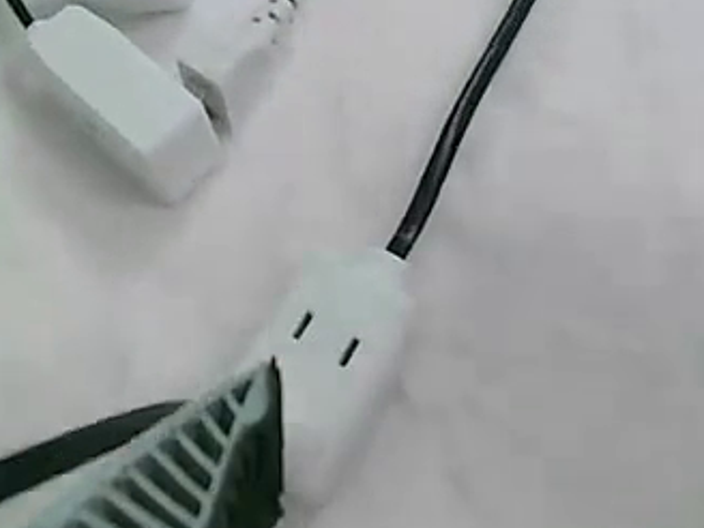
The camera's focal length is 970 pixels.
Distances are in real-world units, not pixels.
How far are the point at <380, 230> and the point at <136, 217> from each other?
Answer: 6.3 cm.
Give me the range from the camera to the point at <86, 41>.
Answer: 23.4 cm.
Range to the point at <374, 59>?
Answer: 25.2 cm.
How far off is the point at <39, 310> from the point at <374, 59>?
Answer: 10.7 cm.
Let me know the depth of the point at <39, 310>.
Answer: 24.2 cm.
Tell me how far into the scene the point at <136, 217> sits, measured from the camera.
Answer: 24.7 cm.
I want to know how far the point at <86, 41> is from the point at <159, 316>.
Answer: 7.0 cm.
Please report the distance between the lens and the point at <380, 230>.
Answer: 23.5 cm.
